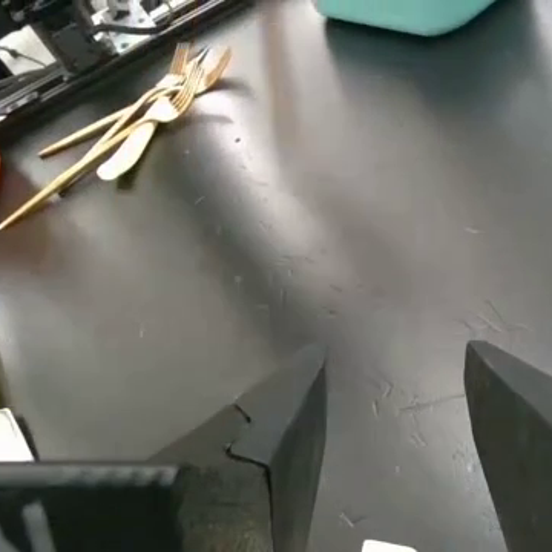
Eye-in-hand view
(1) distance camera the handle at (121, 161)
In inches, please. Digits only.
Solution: 16.0
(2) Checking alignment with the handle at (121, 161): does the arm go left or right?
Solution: left
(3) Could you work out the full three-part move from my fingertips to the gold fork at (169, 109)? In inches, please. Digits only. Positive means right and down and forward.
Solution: [-6.7, -1.7, 14.5]
